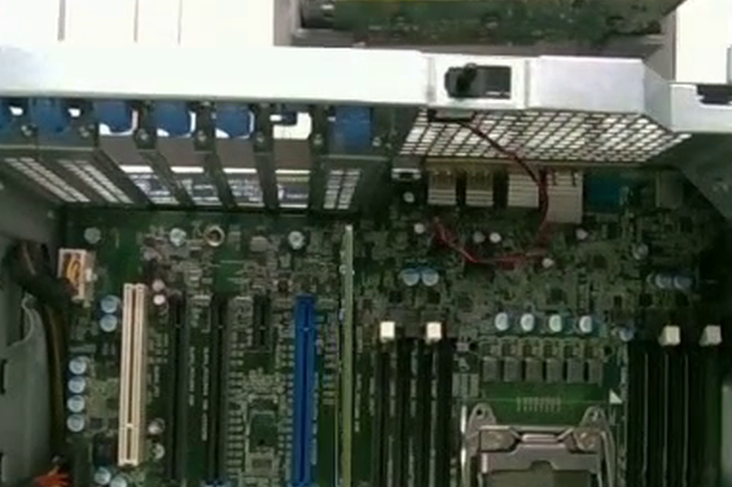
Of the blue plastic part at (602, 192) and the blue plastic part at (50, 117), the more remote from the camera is the blue plastic part at (602, 192).
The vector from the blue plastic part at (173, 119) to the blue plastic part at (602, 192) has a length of 0.220 meters.
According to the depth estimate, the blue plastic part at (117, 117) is 0.252 meters from the camera.
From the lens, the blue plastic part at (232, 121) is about 0.252 meters away.
